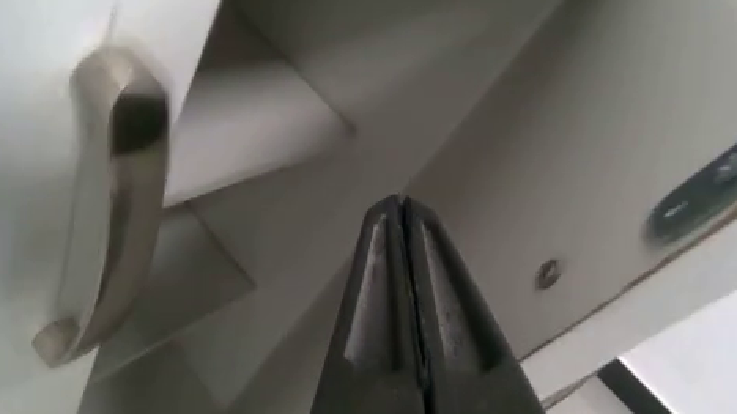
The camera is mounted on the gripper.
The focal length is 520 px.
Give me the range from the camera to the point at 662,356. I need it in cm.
91.0 cm

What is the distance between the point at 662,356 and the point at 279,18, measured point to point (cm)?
89.0 cm

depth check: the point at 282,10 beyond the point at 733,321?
no

